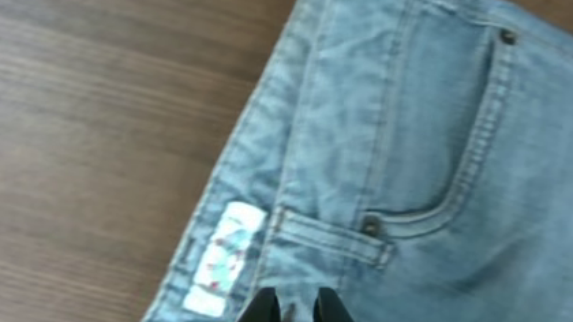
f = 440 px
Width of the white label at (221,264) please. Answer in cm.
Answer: Somewhere near 1.8cm.
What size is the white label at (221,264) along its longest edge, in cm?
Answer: It's about 5.2cm long.
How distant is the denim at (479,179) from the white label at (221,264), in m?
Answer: Close to 0.132m.
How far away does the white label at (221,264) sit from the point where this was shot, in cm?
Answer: Maybe 19.3cm.
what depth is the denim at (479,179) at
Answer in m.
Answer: 0.221m.
